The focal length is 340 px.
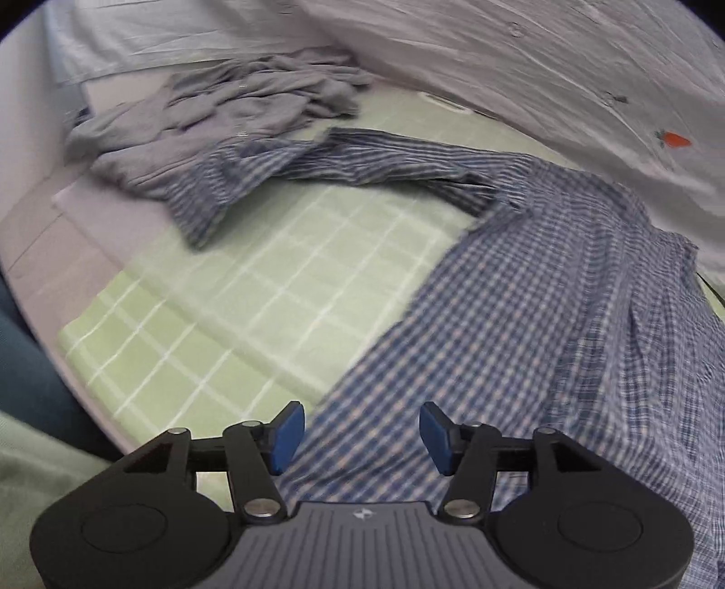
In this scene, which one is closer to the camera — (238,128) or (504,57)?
(238,128)

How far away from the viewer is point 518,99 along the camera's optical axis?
1.427 ft

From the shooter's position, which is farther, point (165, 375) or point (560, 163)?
point (560, 163)

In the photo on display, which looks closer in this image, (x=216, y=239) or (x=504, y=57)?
(x=216, y=239)

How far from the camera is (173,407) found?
202mm

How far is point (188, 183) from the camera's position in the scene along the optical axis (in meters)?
0.278

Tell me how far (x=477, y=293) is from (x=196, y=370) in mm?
234

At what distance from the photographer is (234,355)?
0.227 metres

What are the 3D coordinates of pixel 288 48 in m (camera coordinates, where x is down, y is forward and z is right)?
(-0.494, 0.441, -0.134)

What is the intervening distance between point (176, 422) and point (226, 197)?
184 mm

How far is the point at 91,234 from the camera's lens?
0.265 m

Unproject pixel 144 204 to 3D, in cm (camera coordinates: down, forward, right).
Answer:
(-13.2, 29.1, -23.4)

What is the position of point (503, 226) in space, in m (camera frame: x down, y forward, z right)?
(-0.110, 0.336, 0.151)

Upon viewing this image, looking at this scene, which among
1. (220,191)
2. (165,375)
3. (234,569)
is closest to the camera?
(234,569)

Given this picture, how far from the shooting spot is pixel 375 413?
0.221 meters

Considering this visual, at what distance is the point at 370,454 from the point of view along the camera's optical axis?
20.7 cm

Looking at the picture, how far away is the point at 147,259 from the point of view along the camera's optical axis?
0.257 metres

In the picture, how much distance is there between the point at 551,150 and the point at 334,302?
1.632 ft

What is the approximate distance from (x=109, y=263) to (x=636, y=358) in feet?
1.721

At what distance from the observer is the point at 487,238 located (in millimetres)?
323

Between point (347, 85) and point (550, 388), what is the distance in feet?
1.444

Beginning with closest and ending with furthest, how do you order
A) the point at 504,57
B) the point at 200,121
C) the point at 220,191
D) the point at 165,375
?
the point at 165,375
the point at 220,191
the point at 200,121
the point at 504,57

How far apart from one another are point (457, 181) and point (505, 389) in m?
0.229
